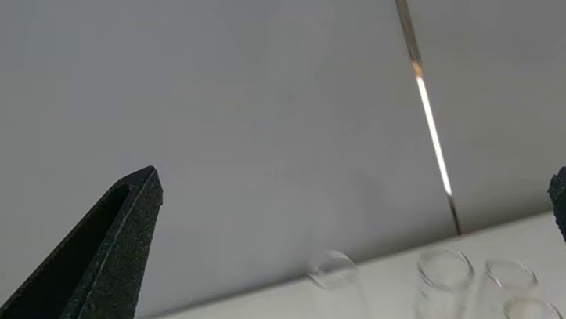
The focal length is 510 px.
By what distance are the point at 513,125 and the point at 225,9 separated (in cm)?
19.2

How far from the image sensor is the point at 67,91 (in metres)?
0.29

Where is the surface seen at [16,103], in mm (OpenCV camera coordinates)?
(-147, -31, 292)

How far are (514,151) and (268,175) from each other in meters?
0.17

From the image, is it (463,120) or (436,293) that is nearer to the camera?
(463,120)

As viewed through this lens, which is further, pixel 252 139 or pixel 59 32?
pixel 252 139

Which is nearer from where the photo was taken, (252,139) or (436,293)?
(252,139)

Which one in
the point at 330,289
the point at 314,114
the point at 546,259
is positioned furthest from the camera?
the point at 330,289

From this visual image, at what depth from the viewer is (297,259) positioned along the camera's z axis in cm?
39.7

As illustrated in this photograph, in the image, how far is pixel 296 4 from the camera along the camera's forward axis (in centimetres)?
26.3

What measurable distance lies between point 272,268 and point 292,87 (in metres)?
0.17

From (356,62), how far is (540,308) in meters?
0.20

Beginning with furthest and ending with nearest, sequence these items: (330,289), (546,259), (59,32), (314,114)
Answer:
(330,289), (546,259), (314,114), (59,32)

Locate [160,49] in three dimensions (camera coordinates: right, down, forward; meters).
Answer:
(-0.064, -0.057, 0.276)

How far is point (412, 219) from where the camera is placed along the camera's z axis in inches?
14.61

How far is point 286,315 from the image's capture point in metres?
0.39

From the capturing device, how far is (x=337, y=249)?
15.34 inches

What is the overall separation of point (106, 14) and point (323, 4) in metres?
0.11

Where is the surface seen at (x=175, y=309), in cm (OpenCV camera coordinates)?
(-9.3, 13.1, 43.7)

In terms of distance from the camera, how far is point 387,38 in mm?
276

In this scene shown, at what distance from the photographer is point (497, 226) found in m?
0.38

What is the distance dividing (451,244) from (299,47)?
0.20 m

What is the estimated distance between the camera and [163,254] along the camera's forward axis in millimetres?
386
